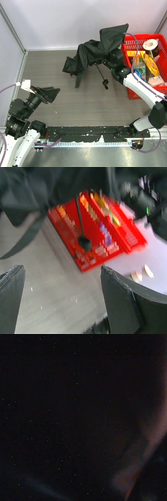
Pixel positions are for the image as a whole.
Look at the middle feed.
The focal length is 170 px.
The basket at (116, 231) or the umbrella at (57, 177), farther from camera? The basket.
The surface at (125, 293) or the surface at (87, 294), farther from camera? The surface at (87, 294).
The surface at (3, 257) or the surface at (78, 281), farther from camera? The surface at (78, 281).
The surface at (67, 326) or the surface at (93, 231), farther from camera? The surface at (93, 231).
How far is the surface at (78, 214) from me, looking through this camera? 62.9 centimetres.
Determine the distance from the basket at (116, 231) to the umbrella at (57, 177). 33.9 centimetres.
